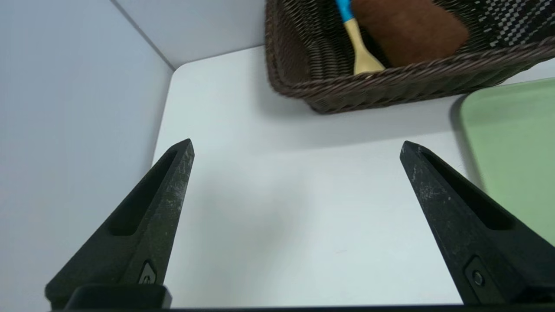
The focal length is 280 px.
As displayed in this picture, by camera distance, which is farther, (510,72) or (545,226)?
(510,72)

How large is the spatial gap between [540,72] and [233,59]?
1.405 ft

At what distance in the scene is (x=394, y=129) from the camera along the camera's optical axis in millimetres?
348

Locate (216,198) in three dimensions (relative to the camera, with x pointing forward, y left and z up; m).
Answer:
(0.380, 0.082, -0.055)

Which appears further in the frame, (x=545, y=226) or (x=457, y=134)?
(x=457, y=134)

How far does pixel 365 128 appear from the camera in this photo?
36.1 centimetres

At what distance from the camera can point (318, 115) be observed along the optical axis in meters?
0.390

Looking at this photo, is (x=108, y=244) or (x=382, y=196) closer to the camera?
(x=108, y=244)

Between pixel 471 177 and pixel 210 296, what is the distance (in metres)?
0.320

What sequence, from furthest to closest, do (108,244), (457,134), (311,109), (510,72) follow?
(311,109) → (457,134) → (510,72) → (108,244)

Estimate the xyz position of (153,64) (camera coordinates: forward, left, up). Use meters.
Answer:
(0.478, 0.212, 0.161)

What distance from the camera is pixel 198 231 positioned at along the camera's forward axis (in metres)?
0.366

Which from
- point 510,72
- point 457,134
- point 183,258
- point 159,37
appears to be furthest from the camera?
point 159,37

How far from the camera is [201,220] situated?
1.219 feet

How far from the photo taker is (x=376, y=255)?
29.3 centimetres

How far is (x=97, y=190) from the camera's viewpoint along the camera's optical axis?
349 millimetres

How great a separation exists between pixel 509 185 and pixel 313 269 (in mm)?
219

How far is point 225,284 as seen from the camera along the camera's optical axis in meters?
0.326

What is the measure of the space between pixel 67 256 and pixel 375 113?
0.403m

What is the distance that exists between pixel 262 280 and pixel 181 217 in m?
0.145

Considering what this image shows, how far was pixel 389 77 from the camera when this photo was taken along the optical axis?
265 mm

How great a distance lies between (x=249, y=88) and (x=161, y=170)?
1.219ft

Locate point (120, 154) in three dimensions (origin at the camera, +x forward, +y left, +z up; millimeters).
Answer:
(391, 220, 5)
